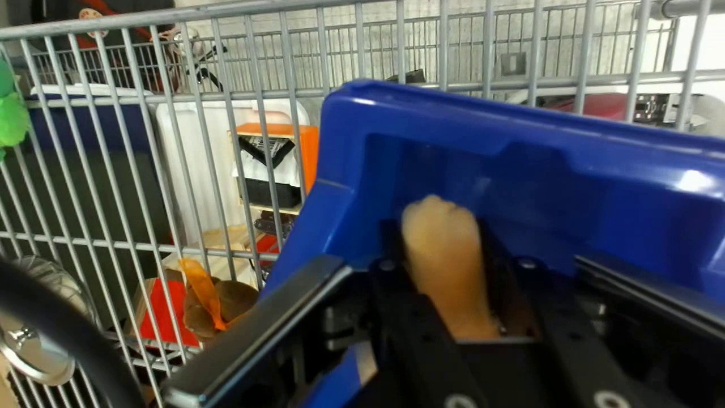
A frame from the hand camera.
Depth to the brown plush toy seen at (447, 261), please.
0.140 m
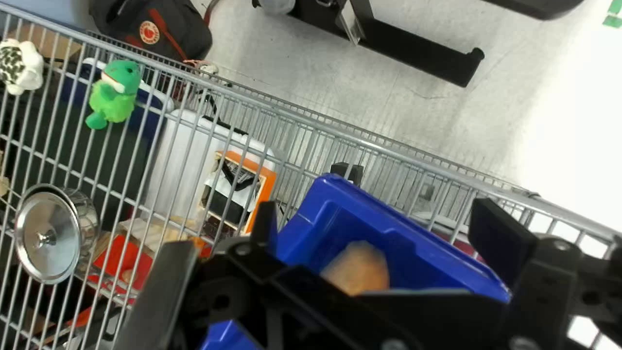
Depth to point (68, 169), please.
0.406 m
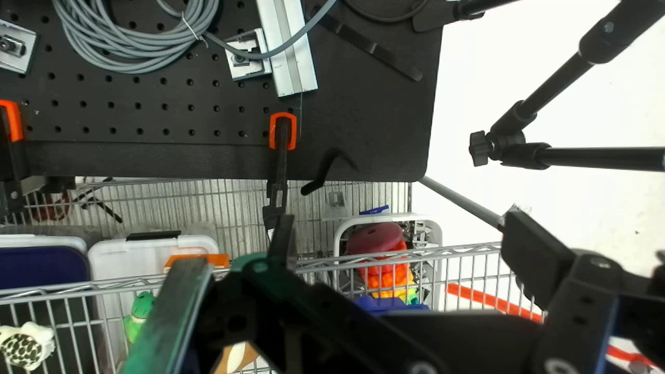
Depth to the bench seen at (376, 121), please.
0.406 m
